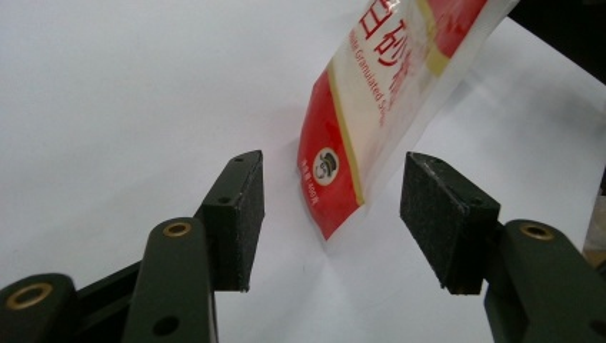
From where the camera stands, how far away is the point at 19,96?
0.623ft

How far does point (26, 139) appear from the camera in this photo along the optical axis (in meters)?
0.177

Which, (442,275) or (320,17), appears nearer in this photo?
(442,275)

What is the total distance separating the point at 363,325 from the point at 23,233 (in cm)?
18.7

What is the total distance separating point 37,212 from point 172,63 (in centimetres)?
14.0

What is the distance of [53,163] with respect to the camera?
0.175m

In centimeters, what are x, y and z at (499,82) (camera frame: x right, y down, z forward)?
(25.3, -11.5, 39.7)

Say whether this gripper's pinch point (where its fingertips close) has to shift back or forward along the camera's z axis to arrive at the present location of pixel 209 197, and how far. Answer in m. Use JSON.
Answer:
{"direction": "back", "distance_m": 0.033}

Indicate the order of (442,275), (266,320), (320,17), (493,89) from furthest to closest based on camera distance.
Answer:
(493,89), (320,17), (266,320), (442,275)

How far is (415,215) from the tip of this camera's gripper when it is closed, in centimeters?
3.1

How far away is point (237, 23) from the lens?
296mm

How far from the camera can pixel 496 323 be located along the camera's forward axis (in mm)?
67

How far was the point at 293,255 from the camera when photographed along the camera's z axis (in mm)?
190

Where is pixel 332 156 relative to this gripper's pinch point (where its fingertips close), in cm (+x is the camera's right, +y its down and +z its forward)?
(0.7, -1.1, 7.2)

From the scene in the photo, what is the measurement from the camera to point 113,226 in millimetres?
168

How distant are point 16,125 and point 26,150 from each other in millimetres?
20

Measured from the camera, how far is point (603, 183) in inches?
13.82

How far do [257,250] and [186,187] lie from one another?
2.32 inches

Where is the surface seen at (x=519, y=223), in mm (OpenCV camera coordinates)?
(49, 12, 70)

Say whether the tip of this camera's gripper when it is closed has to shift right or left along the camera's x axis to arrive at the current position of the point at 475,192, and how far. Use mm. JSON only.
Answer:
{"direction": "right", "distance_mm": 33}

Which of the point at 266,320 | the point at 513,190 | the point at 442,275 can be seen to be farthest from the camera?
the point at 513,190

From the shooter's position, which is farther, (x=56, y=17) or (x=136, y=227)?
(x=56, y=17)

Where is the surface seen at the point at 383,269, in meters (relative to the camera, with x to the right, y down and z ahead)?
(0.053, 0.065, 0.205)

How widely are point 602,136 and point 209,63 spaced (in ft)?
1.623

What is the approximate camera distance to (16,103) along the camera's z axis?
0.187 m

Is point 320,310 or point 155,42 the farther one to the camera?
point 155,42

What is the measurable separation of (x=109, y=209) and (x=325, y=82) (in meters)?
0.147
